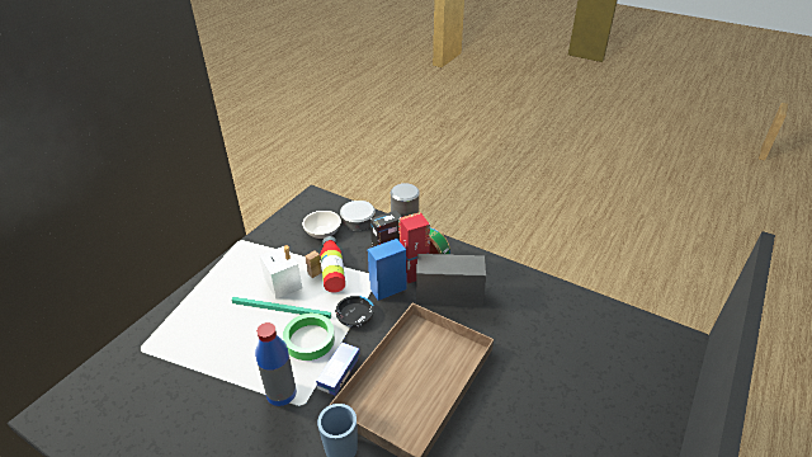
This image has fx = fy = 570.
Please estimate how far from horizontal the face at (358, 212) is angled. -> ~1°
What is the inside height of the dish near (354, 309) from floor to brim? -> ~0.5 inches
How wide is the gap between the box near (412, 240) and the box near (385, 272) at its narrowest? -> ~0.5 inches
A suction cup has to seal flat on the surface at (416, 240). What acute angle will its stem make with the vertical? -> ~90°
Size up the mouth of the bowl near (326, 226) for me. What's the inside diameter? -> ~3.3 inches
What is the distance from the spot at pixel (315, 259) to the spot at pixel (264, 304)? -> ~5.5 inches
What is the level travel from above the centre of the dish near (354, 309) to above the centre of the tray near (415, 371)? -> ~7.8 inches
